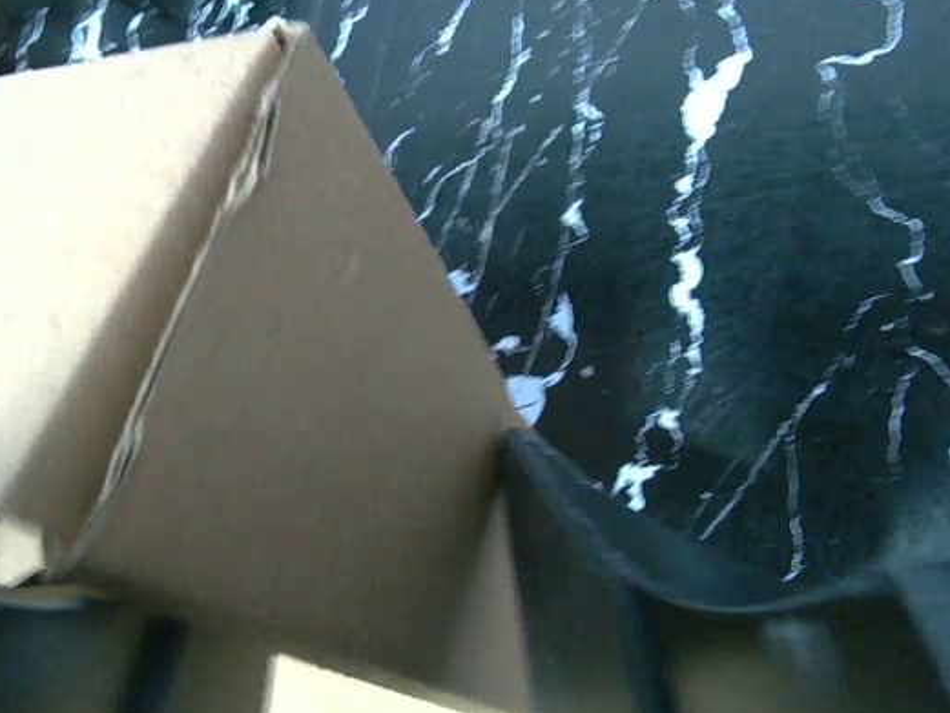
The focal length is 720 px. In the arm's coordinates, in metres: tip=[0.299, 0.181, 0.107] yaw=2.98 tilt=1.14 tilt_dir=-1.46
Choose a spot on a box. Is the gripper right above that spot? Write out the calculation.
Box: pixel (152, 314)
Spot straight below the gripper: (396, 443)
Error right in the picture ≈ 0.021 m (measured in the arm's xy plane; from this camera angle, the point appears left of the landing spot)
Error up in the picture ≈ 0.007 m
Picture right, in the arm's axes = (cos(yaw), sin(yaw)) = (cos(2.98), sin(2.98)) = (-0.987, 0.161)
Picture up, in the arm's axes = (-sin(yaw), cos(yaw)) = (-0.161, -0.987)
Move = error right × picture right + error up × picture up = 0.021 × (-0.987, 0.161) + 0.007 × (-0.161, -0.987) = (-0.022, -0.004) m
Target = tip + move = (0.299, 0.181) + (-0.022, -0.004) = (0.277, 0.177) m
Length of the move = √((-0.022)² + (-0.004)²) = 0.022 m
Lined up (within 0.02 m)? 0.022 ≥ 0.02, so no
